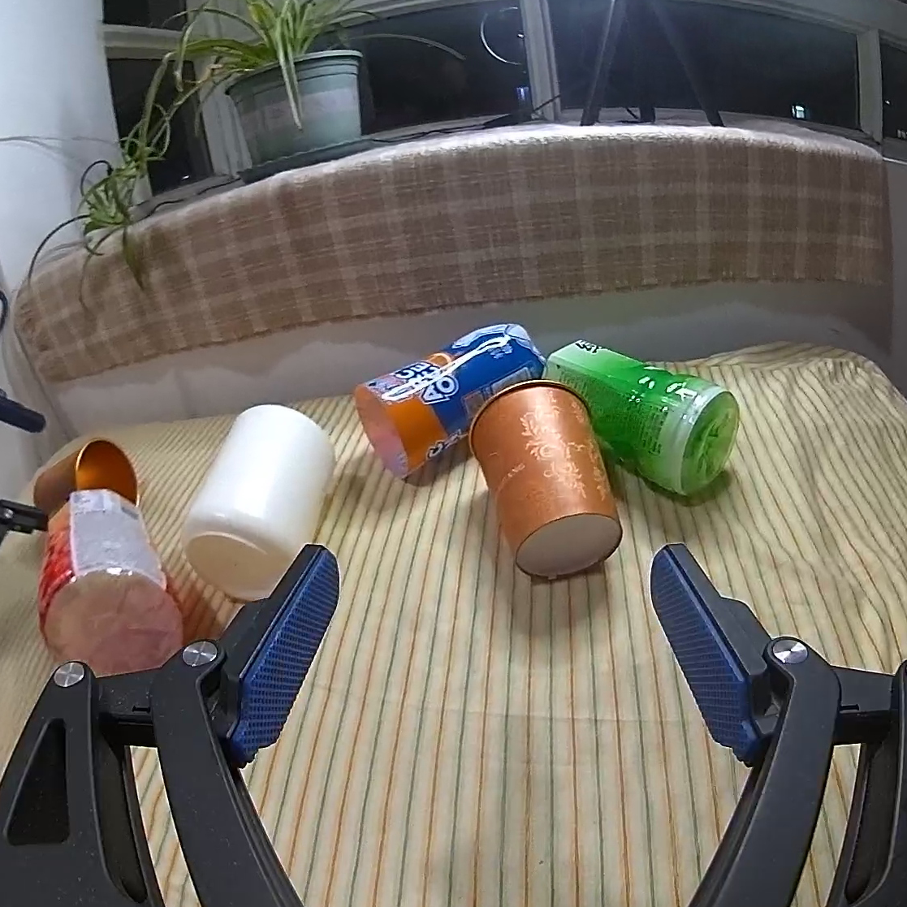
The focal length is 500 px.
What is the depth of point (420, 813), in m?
0.147
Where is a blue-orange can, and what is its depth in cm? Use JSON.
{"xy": [449, 391], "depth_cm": 30.6}
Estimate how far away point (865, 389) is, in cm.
32.3
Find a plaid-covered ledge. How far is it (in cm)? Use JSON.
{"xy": [465, 237], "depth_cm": 36.3}
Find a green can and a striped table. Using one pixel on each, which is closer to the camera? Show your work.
Green can: pixel (652, 424), depth ≈ 25.5 cm
Striped table: pixel (506, 732), depth ≈ 17.6 cm
Depths: 17.6 < 25.5
Answer: striped table
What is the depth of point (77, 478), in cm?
26.1
